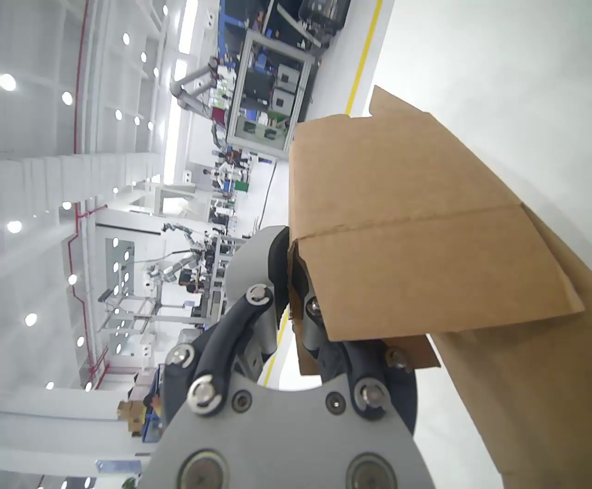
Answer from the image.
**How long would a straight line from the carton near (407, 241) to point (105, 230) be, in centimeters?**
845.4 centimeters

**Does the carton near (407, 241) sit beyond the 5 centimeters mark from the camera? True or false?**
True

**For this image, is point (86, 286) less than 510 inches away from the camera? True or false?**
True

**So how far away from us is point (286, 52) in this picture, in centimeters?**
236.1 centimeters

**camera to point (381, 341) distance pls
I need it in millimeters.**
78 millimeters

